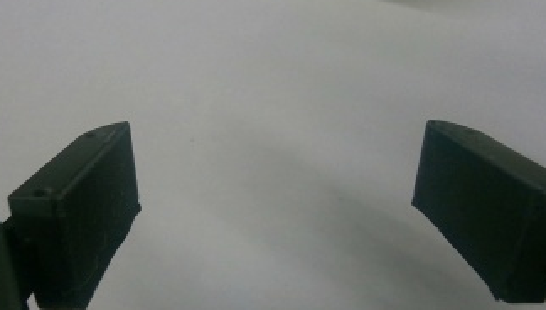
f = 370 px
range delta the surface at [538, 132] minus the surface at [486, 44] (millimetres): -21
